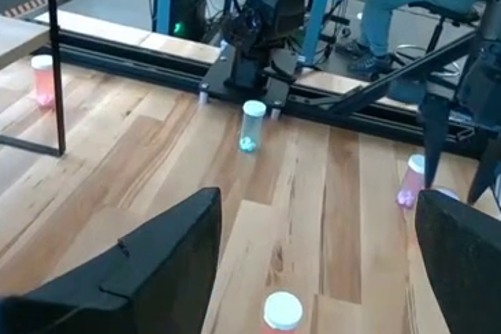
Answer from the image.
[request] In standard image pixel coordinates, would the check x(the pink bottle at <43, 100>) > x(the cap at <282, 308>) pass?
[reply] No
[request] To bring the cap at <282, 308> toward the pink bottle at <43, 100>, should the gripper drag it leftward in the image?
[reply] Yes
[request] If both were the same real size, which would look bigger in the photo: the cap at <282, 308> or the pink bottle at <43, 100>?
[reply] The cap
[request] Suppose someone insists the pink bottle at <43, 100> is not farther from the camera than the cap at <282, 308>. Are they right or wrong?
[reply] Wrong
